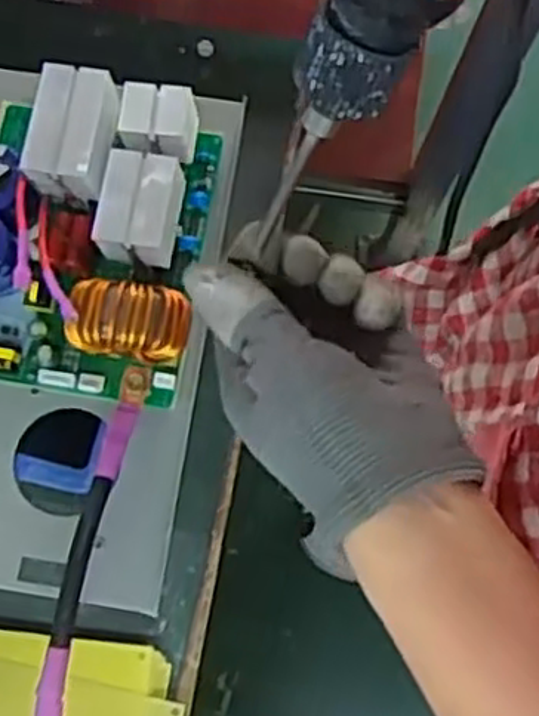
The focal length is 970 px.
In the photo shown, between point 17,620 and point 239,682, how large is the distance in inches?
30.82

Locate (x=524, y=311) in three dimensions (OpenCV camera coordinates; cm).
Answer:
(11.2, -2.1, 42.8)

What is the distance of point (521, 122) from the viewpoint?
1219 mm

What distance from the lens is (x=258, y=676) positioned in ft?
4.329

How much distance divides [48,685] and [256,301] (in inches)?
8.34

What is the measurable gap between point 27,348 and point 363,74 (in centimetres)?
27.6

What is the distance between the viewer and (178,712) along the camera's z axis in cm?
55.1

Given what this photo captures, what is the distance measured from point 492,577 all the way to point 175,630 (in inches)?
11.11

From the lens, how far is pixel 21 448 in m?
0.504

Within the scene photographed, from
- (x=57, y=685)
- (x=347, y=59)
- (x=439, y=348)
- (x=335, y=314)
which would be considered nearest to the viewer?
(x=347, y=59)

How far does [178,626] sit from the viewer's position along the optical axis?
567 mm

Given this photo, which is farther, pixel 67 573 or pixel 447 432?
pixel 67 573

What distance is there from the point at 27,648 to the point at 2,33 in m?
0.376

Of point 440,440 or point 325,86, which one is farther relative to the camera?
point 440,440

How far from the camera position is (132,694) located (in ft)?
1.823

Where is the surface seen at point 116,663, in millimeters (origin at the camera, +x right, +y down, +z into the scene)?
(-86, 170, 557)

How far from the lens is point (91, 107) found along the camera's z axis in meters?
0.450

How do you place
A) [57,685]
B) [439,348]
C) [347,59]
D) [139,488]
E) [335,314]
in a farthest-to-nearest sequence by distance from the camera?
[439,348] > [139,488] > [57,685] > [335,314] > [347,59]

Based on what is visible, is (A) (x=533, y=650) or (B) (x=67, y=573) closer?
(A) (x=533, y=650)

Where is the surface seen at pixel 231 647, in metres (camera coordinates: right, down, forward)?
(-0.050, 0.380, 1.318)

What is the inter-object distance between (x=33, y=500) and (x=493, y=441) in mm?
234

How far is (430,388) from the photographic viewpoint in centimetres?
36.9

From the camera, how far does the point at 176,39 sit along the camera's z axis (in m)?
0.627
